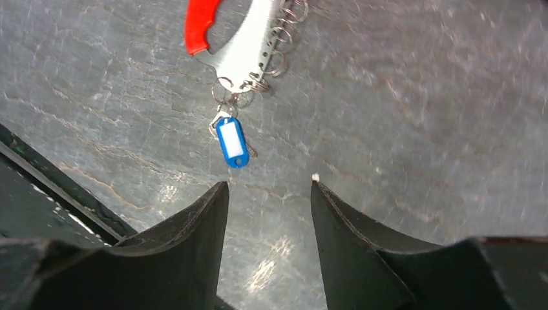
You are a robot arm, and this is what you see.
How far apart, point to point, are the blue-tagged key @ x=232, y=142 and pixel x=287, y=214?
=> about 83 millimeters
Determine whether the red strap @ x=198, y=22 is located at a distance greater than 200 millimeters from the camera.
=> yes
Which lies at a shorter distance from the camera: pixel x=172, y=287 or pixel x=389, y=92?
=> pixel x=172, y=287
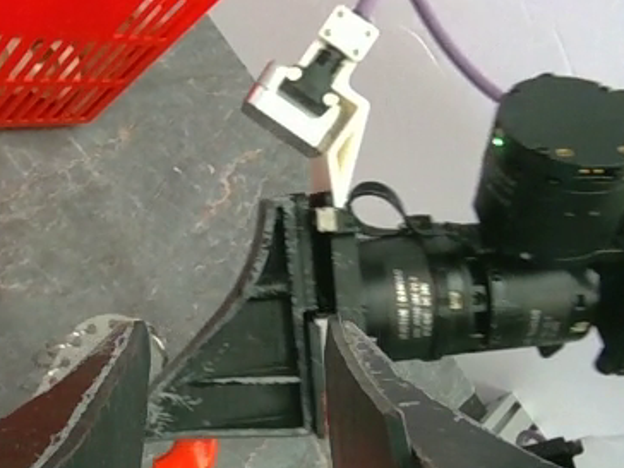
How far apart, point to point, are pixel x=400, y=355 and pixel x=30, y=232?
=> about 302 millimeters
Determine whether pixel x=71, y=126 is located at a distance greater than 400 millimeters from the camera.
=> yes
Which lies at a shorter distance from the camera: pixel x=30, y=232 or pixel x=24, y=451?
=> pixel x=24, y=451
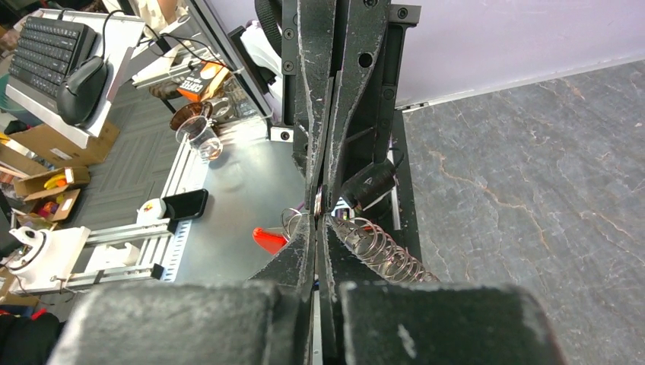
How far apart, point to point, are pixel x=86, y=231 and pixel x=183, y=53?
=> about 748 millimeters
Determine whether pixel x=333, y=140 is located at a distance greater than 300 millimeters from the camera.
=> no
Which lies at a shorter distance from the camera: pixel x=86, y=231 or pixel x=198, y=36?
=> pixel x=198, y=36
